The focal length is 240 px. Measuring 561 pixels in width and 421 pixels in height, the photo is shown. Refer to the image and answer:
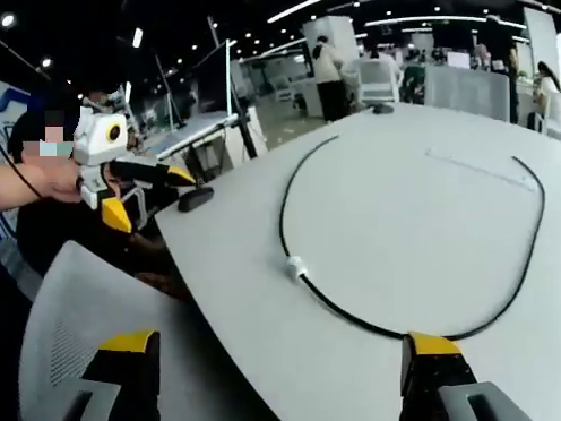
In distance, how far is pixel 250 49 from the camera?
14.574 feet

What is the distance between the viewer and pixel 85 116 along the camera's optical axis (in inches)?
8.07

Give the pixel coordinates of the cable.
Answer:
(379, 329)

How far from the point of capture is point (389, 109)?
879 millimetres

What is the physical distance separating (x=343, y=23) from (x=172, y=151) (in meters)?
5.066

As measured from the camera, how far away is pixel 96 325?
20.3 centimetres

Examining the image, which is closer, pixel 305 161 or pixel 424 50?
pixel 305 161

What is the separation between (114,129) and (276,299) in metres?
0.305

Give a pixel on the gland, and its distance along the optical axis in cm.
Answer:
[295,267], 29.8 cm

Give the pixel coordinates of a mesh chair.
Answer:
(115,314)

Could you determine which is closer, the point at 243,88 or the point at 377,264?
the point at 377,264

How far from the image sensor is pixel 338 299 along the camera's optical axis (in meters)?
0.257

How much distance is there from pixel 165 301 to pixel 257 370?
193 mm

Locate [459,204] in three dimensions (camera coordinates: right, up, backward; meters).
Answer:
(0.312, 0.014, -0.331)

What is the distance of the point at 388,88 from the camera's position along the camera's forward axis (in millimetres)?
2288

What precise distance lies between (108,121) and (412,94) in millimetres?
2921

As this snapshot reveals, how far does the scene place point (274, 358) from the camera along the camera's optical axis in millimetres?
212

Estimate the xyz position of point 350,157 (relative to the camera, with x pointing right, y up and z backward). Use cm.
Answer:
(17.6, 13.4, -58.0)

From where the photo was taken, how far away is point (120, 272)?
1.027 ft

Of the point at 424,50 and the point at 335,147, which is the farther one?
the point at 424,50
